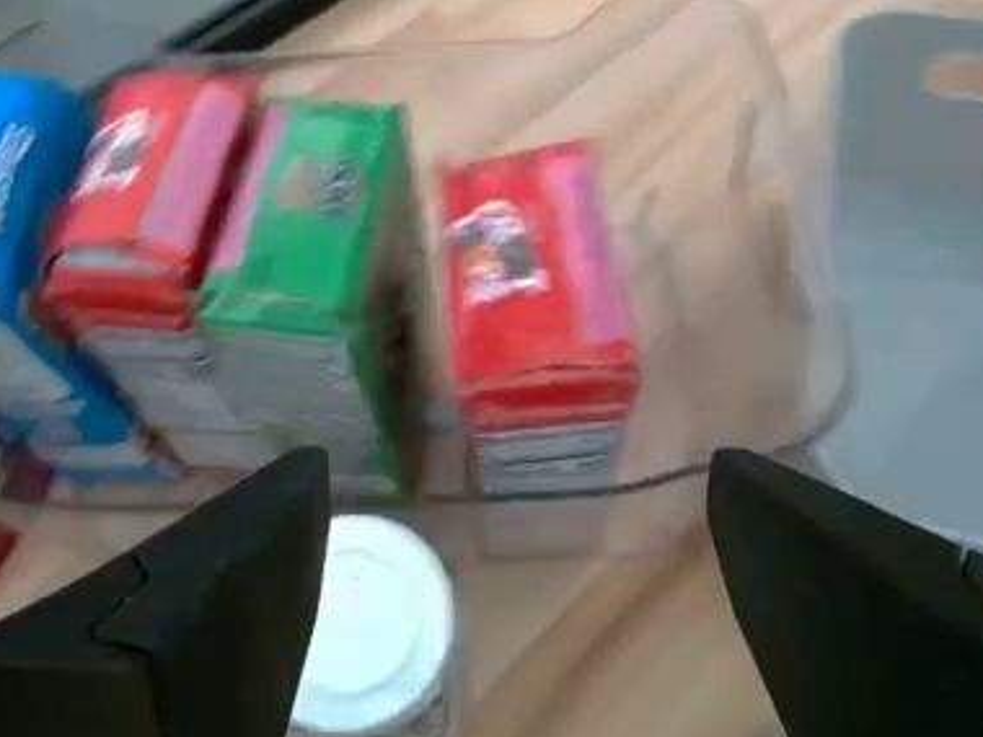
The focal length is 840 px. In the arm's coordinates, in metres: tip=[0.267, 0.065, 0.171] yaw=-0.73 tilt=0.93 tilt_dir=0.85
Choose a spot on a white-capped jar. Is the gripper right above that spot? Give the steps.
White-capped jar: at (363, 629)
Going straight down, the gripper lands at: (487, 727)
Gap right in the image ≈ -0.028 m
Gap up in the image ≈ 0.003 m
Image right, in the arm's axes = (cos(yaw), sin(yaw)) = (cos(-0.73), sin(-0.73)) = (0.745, -0.667)
Image up, in the arm's axes = (-sin(yaw), cos(yaw)) = (0.667, 0.745)
Move = gap right × image right + gap up × image up = -0.028 × (0.745, -0.667) + 0.003 × (0.667, 0.745) = (-0.019, 0.021) m
New position = tip + move = (0.267, 0.065) + (-0.019, 0.021) = (0.248, 0.086) m
Distance to move = √((-0.019)² + 0.021²) = 0.028 m
Lined up (within 0.02 m)? 0.028 ≥ 0.02, so no
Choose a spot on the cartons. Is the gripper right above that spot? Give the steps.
Cartons: at (327, 288)
Going straight down, the gripper lands at: (487, 727)
Gap right in the image ≈ -0.039 m
Gap up in the image ≈ 0.075 m
Image right, in the arm's axes = (cos(yaw), sin(yaw)) = (cos(-0.73), sin(-0.73)) = (0.745, -0.667)
Image up, in the arm's axes = (-sin(yaw), cos(yaw)) = (0.667, 0.745)
Move = gap right × image right + gap up × image up = -0.039 × (0.745, -0.667) + 0.075 × (0.667, 0.745) = (0.021, 0.082) m
New position = tip + move = (0.267, 0.065) + (0.021, 0.082) = (0.288, 0.147) m
Distance to move = √(0.021² + 0.082²) = 0.085 m
Lined up (within 0.02 m)? 0.085 ≥ 0.02, so no
